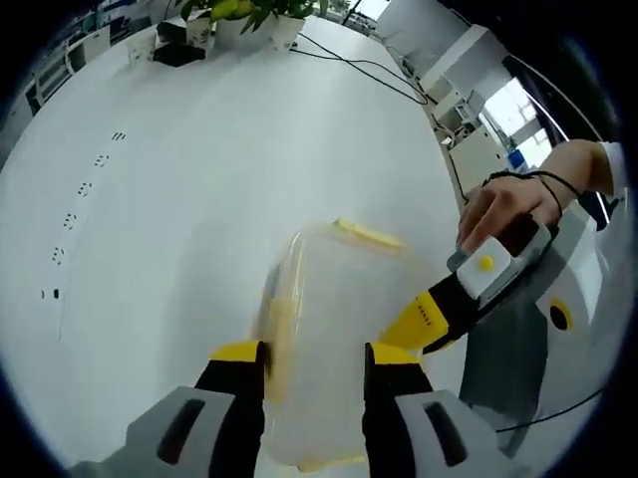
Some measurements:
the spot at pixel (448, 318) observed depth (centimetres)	9.0
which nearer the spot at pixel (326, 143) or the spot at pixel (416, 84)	spot at pixel (326, 143)
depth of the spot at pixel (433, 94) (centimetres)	285.8
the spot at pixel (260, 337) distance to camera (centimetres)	16.8
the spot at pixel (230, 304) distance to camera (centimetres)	16.8
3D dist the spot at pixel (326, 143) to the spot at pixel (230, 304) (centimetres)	23.9
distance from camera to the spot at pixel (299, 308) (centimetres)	19.0
